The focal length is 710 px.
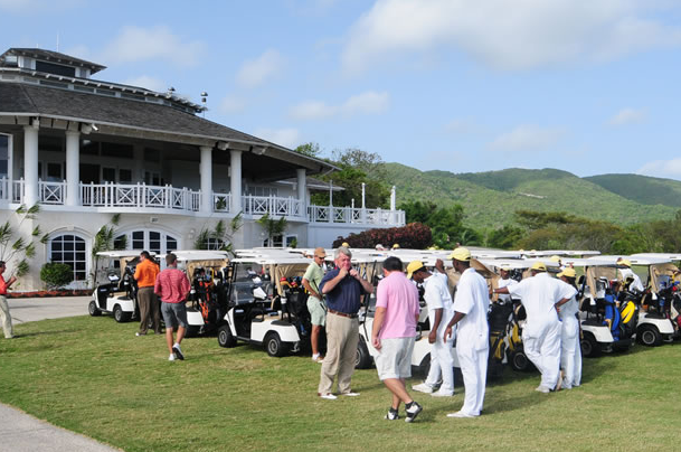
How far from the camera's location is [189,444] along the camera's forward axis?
6.33 metres

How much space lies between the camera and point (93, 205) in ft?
85.8

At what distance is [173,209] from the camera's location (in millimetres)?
27234

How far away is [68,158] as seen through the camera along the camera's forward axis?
85.1 ft

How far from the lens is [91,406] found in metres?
8.05

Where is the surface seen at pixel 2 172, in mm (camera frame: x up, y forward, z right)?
(1884, 26262, -12071)

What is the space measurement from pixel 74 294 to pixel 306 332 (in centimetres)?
1534

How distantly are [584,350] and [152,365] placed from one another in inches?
280

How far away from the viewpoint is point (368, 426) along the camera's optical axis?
6.98 meters

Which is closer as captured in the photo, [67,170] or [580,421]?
[580,421]

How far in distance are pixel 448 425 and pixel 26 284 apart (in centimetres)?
2094

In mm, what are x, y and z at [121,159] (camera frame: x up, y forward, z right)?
(2861, 31445, -9454)

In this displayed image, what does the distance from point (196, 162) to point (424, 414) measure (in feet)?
93.3

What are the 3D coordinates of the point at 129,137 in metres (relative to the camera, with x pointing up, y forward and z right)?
(3.34, 27.43, -7.95)

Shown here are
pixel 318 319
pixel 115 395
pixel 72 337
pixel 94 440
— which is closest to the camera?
pixel 94 440

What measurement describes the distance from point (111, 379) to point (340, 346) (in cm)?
348

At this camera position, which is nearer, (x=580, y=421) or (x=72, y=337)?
(x=580, y=421)

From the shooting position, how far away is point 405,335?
732 cm

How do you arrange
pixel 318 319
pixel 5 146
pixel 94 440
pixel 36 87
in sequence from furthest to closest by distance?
pixel 36 87 → pixel 5 146 → pixel 318 319 → pixel 94 440

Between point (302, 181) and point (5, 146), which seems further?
point (302, 181)

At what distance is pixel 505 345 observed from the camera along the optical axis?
999 centimetres

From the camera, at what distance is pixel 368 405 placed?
8.02 m

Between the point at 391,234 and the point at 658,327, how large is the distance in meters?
21.9
